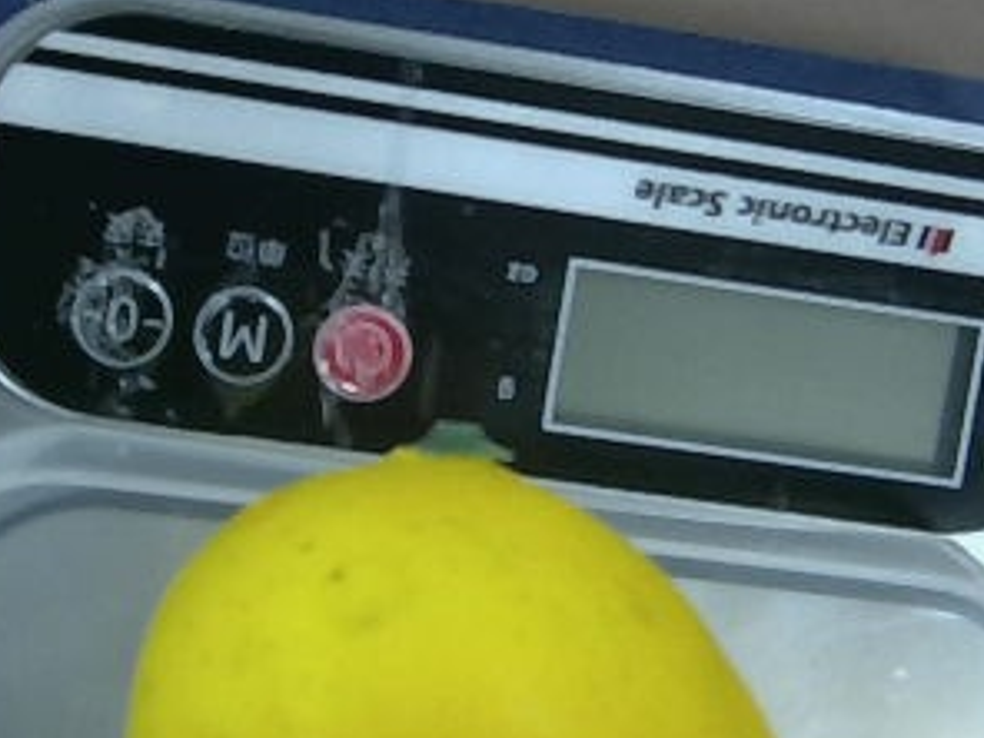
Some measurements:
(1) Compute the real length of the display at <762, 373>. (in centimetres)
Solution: 5.5 centimetres
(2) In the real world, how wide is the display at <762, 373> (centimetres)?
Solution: 2.1 centimetres
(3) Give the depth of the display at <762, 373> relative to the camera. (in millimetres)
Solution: 197 millimetres
